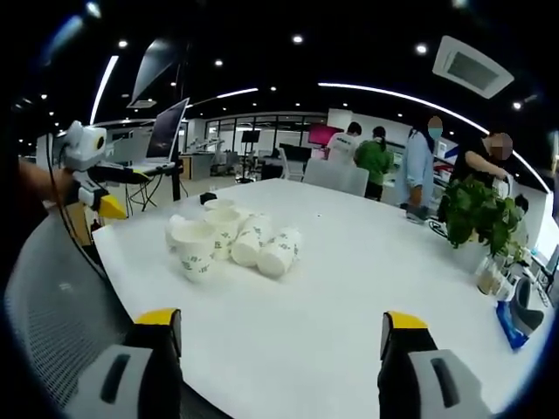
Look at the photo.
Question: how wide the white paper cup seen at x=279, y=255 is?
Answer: 0.053 metres.

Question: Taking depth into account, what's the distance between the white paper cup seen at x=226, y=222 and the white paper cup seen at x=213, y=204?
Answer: 0.096 metres.

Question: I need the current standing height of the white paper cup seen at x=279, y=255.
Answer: 0.065 metres.

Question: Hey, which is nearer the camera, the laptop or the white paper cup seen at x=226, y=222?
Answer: The white paper cup.

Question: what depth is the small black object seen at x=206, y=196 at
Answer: 0.642 metres.

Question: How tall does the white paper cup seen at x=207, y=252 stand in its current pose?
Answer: 0.084 metres.

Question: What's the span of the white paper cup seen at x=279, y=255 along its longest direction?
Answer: 0.099 metres.

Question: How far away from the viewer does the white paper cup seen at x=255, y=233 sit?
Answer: 0.333 metres.

